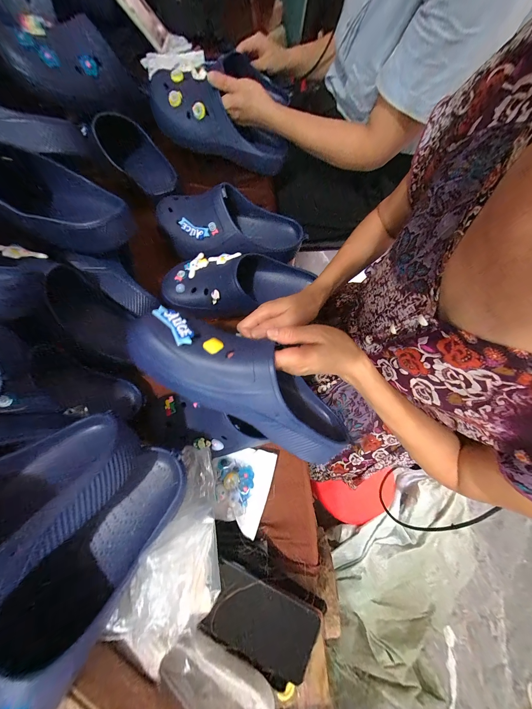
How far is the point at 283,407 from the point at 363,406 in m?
0.215

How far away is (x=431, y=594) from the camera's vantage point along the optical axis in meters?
0.758

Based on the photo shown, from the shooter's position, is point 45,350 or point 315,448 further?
point 45,350

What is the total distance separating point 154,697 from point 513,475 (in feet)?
1.403

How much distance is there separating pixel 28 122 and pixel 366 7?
59.1 cm

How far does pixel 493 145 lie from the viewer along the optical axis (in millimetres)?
185

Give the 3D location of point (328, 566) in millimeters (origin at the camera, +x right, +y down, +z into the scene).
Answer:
(104, 349, 392)

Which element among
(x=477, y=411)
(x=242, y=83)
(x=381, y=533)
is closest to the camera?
(x=477, y=411)

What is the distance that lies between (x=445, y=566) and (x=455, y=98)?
3.884 ft

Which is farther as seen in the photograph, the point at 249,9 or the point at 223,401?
the point at 249,9

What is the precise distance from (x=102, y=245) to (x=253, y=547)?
485 millimetres

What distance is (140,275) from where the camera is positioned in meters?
0.453

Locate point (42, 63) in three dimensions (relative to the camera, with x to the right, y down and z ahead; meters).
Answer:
(-0.386, -0.502, 0.411)

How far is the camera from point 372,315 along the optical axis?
0.335m

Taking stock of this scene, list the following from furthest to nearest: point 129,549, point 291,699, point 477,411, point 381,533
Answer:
point 381,533 > point 291,699 > point 129,549 > point 477,411

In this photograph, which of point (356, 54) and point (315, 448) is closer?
point (315, 448)

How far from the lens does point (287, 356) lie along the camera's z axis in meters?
0.258

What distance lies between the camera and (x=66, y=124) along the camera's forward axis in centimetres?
37.4

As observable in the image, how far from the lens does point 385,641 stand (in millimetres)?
687

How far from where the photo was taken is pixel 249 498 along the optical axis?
14.37 inches

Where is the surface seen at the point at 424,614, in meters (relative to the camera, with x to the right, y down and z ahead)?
(0.487, 0.802, 0.733)

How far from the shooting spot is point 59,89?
44.7 cm

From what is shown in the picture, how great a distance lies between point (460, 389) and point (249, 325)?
0.777 feet
